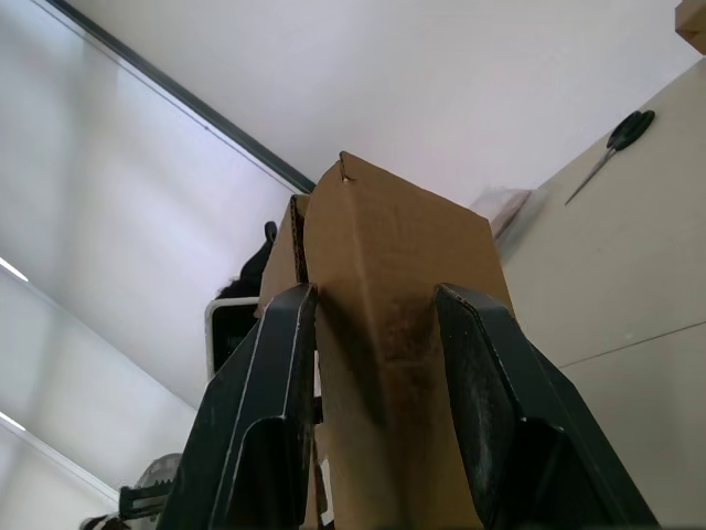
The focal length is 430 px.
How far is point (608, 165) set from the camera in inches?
20.12

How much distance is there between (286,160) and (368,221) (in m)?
0.880

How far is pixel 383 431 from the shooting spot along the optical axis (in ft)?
0.274

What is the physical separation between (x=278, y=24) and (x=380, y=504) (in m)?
0.863

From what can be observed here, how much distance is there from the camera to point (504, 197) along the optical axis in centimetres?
68.4

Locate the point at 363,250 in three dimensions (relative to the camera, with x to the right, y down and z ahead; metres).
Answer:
(0.002, -0.003, 0.097)

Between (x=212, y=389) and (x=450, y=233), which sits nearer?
(x=212, y=389)

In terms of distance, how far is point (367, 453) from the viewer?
0.088 meters

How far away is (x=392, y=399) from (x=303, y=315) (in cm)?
2.5

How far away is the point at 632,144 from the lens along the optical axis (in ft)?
1.623

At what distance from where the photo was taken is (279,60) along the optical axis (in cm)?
82.0

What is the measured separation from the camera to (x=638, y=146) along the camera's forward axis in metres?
0.478

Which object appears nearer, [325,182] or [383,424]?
[383,424]

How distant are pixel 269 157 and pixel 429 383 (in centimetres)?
91.3

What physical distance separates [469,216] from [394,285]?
0.055 metres

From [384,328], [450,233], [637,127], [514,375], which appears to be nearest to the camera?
[514,375]

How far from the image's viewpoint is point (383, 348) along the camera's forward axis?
3.46 inches

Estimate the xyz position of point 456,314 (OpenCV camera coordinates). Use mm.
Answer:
(20, 10, 85)

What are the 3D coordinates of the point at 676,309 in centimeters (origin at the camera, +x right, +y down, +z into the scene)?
(20.6, 3.0, 27.2)

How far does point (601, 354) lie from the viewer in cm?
30.5

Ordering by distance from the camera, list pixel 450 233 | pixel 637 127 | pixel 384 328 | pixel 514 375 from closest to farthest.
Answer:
pixel 514 375, pixel 384 328, pixel 450 233, pixel 637 127

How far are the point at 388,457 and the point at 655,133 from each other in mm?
524

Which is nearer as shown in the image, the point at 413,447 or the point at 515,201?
the point at 413,447
